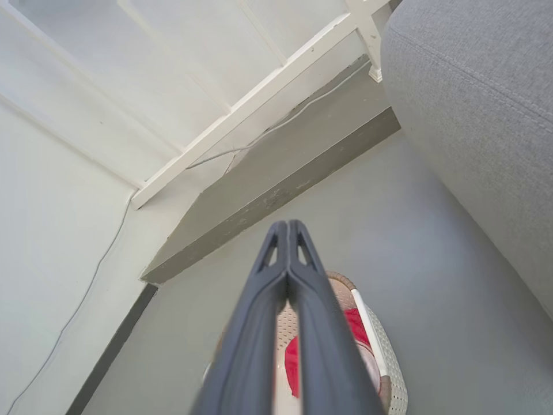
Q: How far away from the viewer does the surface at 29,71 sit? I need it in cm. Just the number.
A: 72.3
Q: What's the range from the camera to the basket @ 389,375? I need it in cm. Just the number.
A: 30.5
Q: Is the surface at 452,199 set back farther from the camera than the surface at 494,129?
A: Yes.
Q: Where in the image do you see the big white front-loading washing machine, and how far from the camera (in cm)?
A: Big white front-loading washing machine not found.
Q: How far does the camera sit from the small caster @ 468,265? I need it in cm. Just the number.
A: Not visible.
